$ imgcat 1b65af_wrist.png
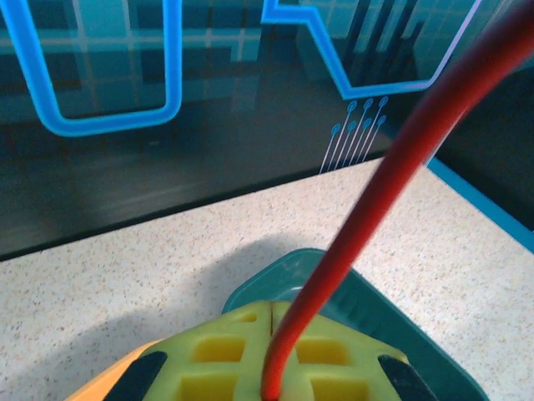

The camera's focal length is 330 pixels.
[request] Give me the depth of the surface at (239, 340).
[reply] The camera is 70mm from the surface at (239, 340).
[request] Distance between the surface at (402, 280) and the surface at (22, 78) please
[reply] My estimate is 474mm.
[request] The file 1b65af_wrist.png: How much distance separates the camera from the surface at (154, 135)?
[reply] Roughly 362mm.
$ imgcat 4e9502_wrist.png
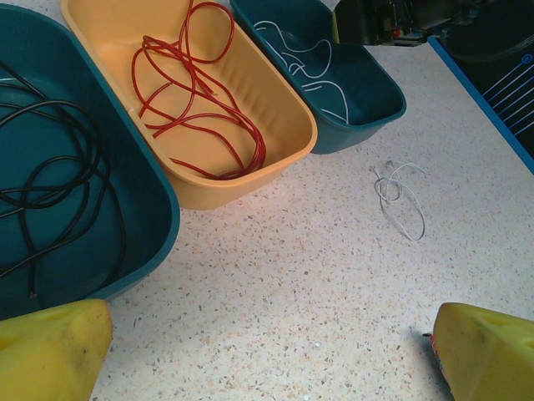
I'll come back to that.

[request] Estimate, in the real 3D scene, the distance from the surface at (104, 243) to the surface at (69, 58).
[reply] It's about 157mm.
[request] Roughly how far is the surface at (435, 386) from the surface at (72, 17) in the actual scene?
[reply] Roughly 457mm in a straight line.
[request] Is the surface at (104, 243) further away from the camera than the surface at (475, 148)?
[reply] No.
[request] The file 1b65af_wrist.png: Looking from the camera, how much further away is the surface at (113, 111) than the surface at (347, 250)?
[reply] 279mm behind.
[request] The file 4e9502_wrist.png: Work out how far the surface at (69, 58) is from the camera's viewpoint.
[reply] Depth: 266mm.
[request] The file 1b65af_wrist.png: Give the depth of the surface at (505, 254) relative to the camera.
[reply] Roughly 519mm.
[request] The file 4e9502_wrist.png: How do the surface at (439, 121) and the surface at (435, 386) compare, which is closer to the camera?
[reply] The surface at (435, 386), it seems.
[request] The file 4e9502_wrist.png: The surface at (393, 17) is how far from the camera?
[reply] Somewhere near 296mm.
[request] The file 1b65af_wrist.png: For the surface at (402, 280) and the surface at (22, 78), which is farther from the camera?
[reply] It would be the surface at (402, 280).
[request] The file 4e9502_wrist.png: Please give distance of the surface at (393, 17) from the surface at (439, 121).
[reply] Close to 318mm.
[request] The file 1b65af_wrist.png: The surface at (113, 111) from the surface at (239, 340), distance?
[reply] Somewhere around 311mm.
